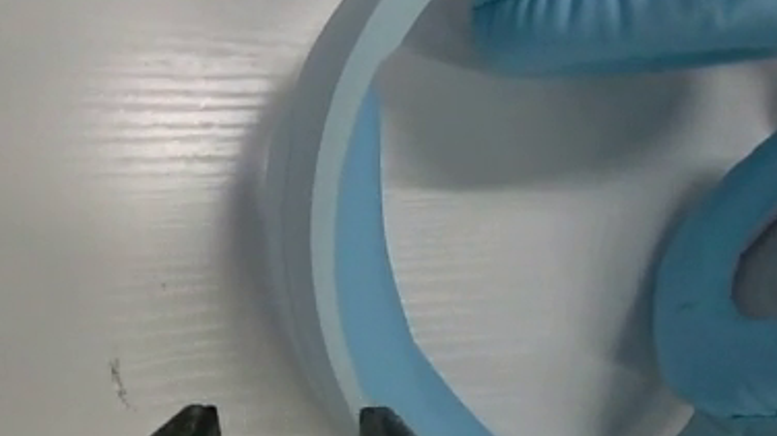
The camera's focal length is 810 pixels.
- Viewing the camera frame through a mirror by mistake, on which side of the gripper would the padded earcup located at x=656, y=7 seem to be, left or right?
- Left
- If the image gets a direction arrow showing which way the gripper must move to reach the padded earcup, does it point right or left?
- Right
